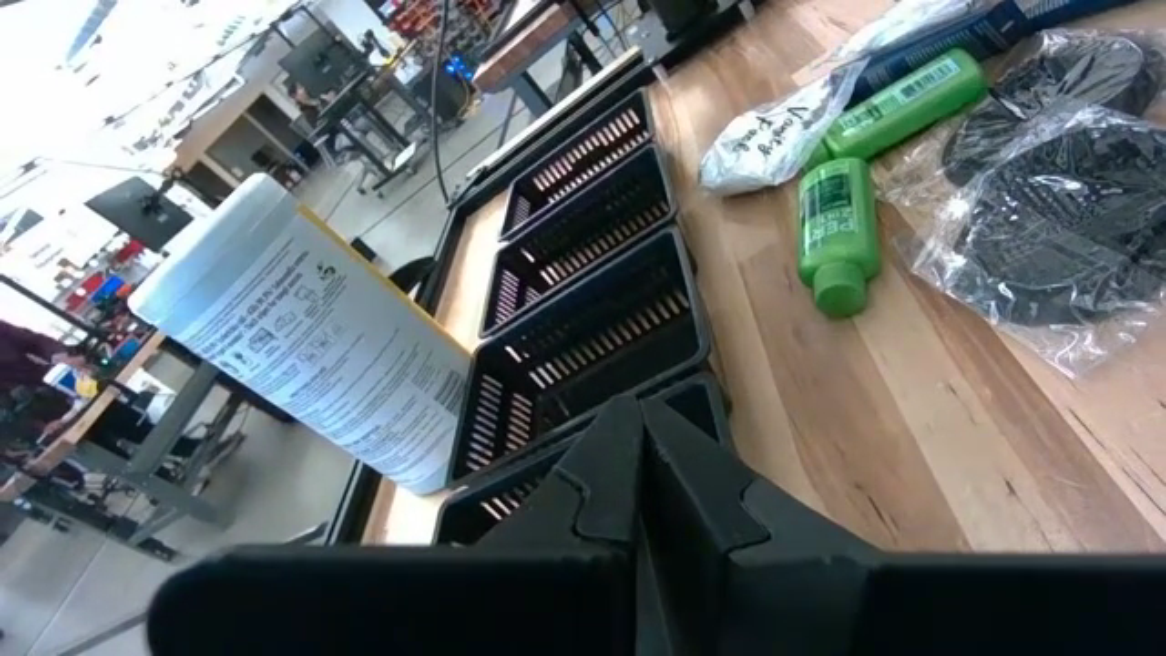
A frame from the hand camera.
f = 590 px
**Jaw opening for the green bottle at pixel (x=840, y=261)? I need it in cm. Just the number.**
3.7

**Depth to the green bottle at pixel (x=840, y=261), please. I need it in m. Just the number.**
0.277

